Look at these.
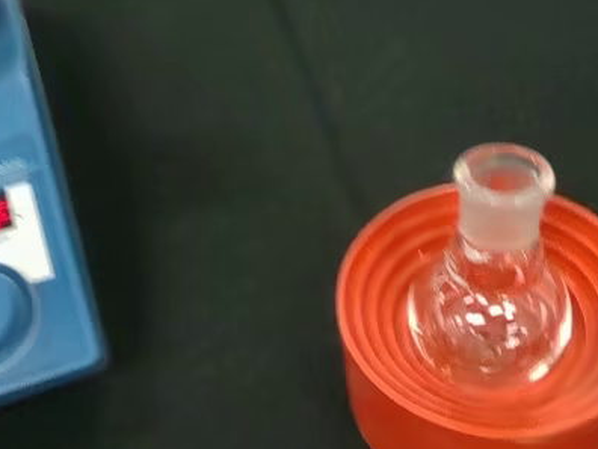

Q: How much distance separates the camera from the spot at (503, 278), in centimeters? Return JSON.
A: {"value_cm": 27.4}
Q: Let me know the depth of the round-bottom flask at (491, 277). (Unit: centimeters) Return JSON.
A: {"value_cm": 27.4}
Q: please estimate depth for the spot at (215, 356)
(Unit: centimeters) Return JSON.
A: {"value_cm": 34.0}
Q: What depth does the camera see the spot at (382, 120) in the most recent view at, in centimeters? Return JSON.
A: {"value_cm": 41.0}
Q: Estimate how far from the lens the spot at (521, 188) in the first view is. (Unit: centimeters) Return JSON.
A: {"value_cm": 25.4}
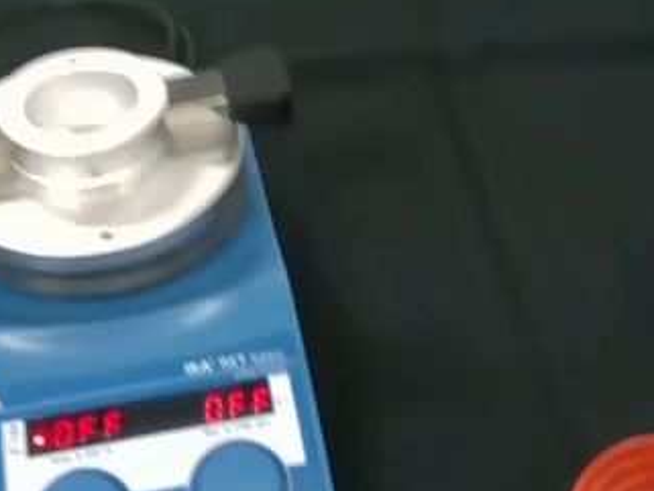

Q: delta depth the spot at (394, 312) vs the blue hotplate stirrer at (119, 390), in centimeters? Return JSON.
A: {"value_cm": 9.6}
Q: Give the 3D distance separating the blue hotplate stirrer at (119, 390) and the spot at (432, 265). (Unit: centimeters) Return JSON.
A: {"value_cm": 19.0}
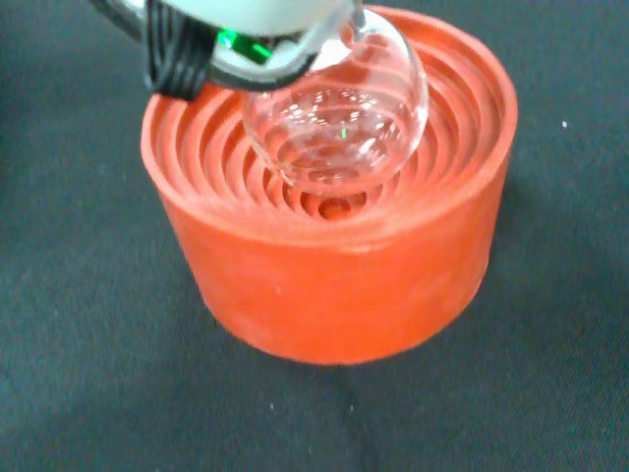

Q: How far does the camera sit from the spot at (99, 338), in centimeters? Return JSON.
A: {"value_cm": 17.4}
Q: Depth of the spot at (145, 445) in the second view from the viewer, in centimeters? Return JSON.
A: {"value_cm": 50.8}
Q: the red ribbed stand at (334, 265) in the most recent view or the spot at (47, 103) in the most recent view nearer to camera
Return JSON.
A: {"value": "red ribbed stand at (334, 265) in the most recent view"}
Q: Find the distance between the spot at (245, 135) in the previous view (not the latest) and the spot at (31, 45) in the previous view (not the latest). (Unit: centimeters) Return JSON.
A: {"value_cm": 25.6}
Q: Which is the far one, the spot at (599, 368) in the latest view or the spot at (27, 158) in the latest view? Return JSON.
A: {"value": "spot at (27, 158) in the latest view"}
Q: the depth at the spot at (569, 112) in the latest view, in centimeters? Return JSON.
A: {"value_cm": 21.9}
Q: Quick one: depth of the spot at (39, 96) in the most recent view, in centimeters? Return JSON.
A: {"value_cm": 25.9}
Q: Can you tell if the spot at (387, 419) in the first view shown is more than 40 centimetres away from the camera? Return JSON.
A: {"value": false}
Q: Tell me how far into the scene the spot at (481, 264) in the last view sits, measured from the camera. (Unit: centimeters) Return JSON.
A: {"value_cm": 16.4}
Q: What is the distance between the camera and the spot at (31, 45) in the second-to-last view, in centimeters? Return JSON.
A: {"value_cm": 78.1}
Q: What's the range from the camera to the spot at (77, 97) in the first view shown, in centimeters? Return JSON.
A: {"value_cm": 43.8}
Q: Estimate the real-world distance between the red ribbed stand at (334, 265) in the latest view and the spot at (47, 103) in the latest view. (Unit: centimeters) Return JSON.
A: {"value_cm": 18.2}
